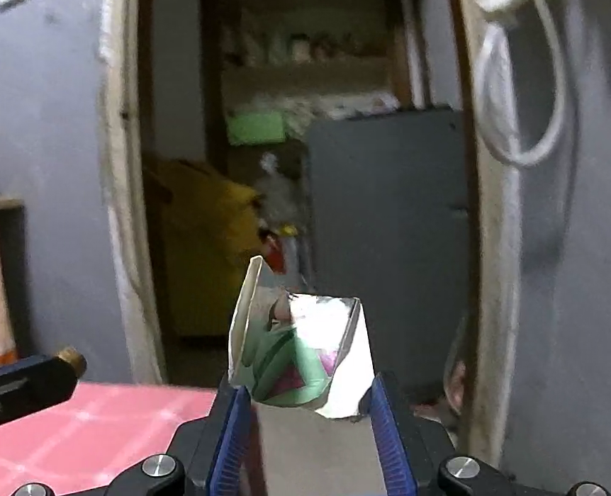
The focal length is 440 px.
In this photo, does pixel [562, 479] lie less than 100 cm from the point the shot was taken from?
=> Yes.
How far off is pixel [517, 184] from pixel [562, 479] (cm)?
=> My estimate is 58.3 cm.
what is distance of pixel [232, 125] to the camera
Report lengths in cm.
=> It's 186.3 cm away.
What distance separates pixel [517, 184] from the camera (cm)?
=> Its depth is about 72.6 cm.
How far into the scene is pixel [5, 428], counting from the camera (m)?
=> Maybe 0.343 m.
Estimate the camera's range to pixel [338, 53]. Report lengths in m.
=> I'd say 1.921 m.
